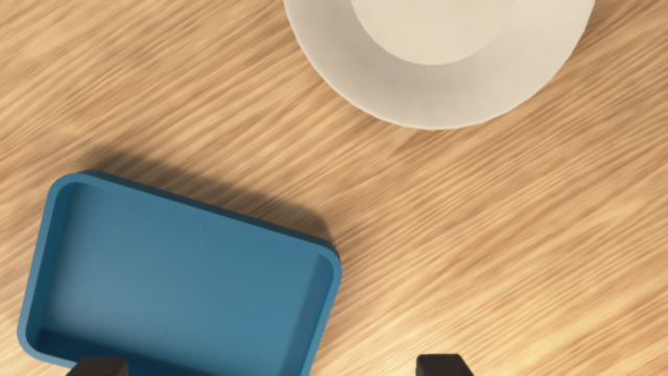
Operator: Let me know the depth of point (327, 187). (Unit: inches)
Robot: 12.8 in
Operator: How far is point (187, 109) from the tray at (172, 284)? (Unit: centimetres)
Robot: 13.4 cm
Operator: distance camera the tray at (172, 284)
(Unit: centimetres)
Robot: 33.0 cm
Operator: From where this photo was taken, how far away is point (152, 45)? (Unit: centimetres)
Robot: 30.4 cm
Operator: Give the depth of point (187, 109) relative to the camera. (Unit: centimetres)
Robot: 31.2 cm
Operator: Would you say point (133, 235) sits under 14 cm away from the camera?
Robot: no
